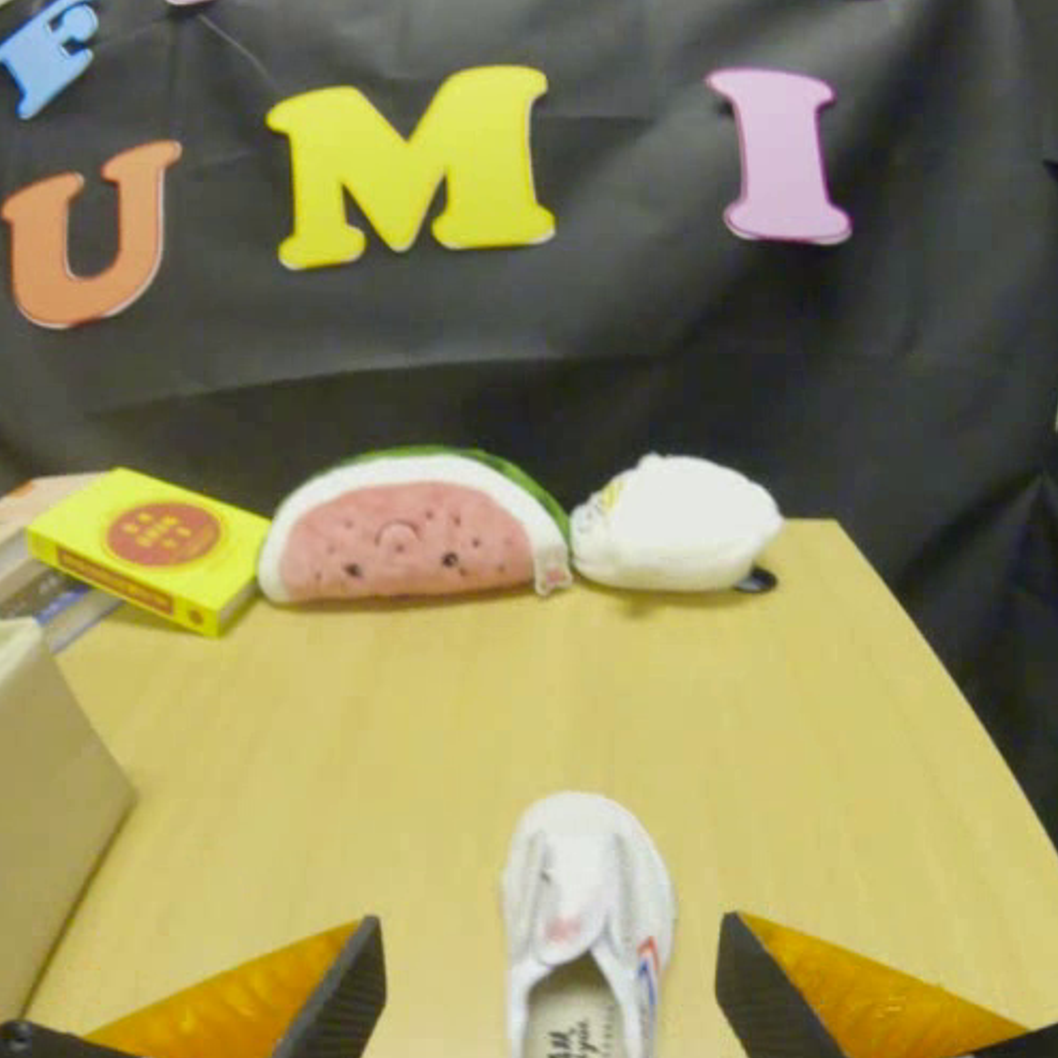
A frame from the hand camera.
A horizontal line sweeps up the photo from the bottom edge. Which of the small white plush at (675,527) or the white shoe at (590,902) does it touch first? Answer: The white shoe.
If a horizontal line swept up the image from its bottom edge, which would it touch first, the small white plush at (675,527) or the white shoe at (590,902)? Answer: The white shoe.
